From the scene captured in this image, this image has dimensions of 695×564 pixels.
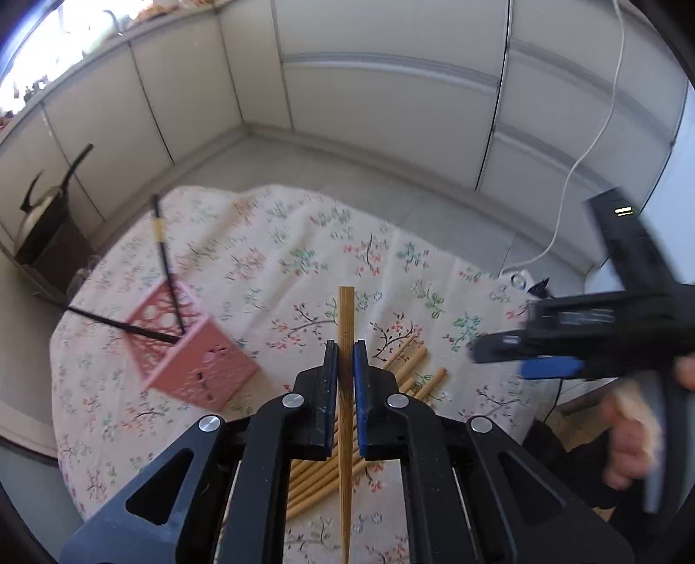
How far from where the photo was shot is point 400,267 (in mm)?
297

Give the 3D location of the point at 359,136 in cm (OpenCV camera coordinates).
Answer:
(3.8, -48.3, 78.1)

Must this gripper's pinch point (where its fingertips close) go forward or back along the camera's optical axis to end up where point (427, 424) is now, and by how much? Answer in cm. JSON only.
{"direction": "back", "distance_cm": 6.8}

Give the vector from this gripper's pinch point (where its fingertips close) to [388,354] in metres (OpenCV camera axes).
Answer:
(0.038, 0.031, 0.114)

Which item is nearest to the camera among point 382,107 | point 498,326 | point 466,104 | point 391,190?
point 498,326

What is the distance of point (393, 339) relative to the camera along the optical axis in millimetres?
253

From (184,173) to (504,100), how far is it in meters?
1.269

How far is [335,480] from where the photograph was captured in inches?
6.96

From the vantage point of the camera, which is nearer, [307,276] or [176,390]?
[176,390]

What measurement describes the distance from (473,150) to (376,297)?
54.6cm

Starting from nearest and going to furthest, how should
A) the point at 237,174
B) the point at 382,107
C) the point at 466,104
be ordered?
the point at 466,104, the point at 382,107, the point at 237,174

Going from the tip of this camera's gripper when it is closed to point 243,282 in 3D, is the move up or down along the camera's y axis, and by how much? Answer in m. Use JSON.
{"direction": "up", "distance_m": 0.036}

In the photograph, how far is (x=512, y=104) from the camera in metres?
0.407

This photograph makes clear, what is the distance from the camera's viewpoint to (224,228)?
0.356 meters

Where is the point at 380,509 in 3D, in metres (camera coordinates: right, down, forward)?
(0.026, 0.186, 0.161)

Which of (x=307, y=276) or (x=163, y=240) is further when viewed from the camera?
(x=307, y=276)

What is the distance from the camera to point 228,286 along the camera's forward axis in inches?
11.77

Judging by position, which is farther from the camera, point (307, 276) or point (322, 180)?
point (322, 180)

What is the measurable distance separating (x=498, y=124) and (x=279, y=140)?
96.7cm

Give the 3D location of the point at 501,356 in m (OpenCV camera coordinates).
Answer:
(0.093, 0.044, 0.138)

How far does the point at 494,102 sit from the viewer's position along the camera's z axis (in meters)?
0.435

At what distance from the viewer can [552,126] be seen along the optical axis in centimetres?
37.5

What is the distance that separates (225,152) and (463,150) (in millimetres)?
1083

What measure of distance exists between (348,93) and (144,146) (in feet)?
2.794

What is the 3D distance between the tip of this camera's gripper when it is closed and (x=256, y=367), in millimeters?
145

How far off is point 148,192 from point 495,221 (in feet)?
4.494

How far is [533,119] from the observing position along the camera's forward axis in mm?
399
